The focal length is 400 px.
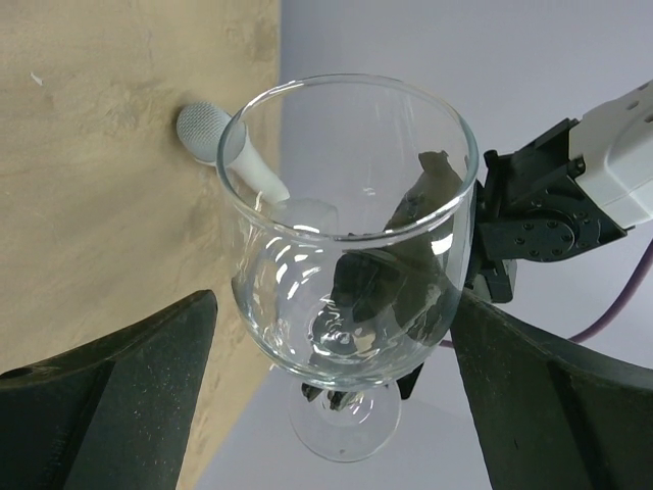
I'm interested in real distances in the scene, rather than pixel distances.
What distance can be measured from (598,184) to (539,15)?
27.9 centimetres

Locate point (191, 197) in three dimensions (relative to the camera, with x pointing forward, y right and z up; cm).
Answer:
(38.0, -13.6, 5.1)

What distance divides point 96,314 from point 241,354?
1.011 ft

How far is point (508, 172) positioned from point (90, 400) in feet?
0.91

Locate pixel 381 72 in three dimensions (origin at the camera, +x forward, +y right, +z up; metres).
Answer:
(0.487, 0.057, 0.217)

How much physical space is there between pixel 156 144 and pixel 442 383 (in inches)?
24.23

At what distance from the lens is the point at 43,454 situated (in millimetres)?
66

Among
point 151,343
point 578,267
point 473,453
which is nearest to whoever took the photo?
point 151,343

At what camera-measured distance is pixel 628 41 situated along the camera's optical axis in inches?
15.17

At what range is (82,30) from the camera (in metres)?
0.24

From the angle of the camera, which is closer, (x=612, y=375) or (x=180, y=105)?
(x=612, y=375)

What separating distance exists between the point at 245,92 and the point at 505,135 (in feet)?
0.99

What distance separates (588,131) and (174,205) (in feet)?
1.05

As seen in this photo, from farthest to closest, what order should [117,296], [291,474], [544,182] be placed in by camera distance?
[291,474]
[117,296]
[544,182]

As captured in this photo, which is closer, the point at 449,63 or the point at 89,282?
the point at 89,282

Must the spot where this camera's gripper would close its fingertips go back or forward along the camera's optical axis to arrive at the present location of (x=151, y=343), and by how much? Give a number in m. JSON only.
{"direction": "back", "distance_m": 0.048}

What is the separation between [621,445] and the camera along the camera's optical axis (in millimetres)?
57

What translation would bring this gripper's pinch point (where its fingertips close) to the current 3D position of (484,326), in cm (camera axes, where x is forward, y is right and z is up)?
(-3.8, 4.3, -0.3)

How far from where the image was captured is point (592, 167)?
21.7 cm

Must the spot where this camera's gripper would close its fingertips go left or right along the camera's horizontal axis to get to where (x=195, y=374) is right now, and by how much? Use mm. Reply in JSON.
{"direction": "left", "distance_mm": 44}

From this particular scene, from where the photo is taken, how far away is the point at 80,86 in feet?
0.81

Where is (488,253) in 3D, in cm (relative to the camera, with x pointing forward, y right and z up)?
(29.0, 11.1, -0.2)

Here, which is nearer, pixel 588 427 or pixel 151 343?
pixel 588 427

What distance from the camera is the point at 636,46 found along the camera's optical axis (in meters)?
0.39

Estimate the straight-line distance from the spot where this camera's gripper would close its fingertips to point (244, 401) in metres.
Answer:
0.58

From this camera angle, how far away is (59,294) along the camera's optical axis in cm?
27.3

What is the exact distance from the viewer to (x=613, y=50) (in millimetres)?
393
